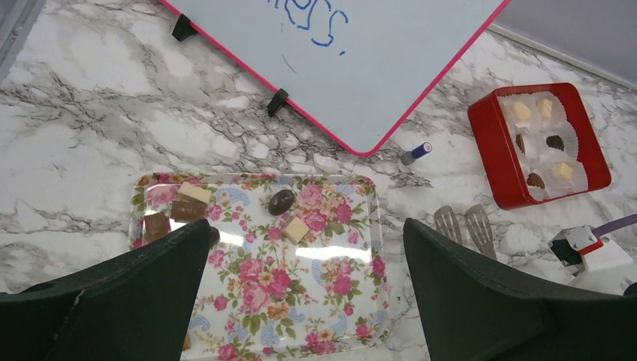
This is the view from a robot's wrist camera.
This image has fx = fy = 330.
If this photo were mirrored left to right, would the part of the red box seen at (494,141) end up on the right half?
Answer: no
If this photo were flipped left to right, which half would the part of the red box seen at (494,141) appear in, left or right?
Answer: left
